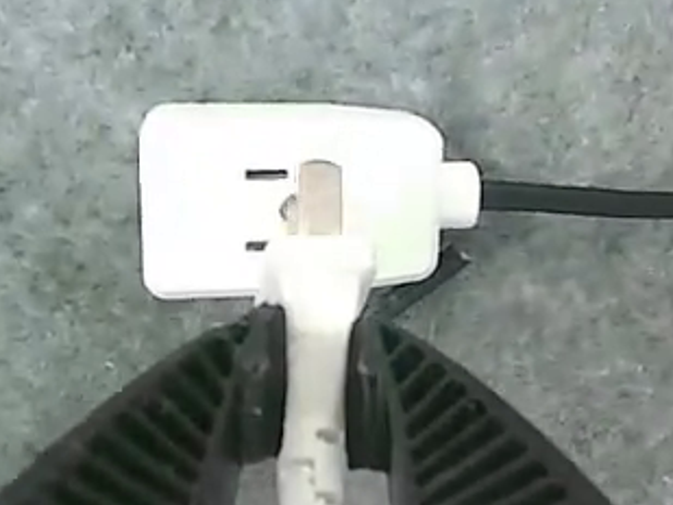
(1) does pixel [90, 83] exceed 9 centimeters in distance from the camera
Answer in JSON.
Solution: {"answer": true}
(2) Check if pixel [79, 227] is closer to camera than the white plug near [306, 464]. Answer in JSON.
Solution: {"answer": false}
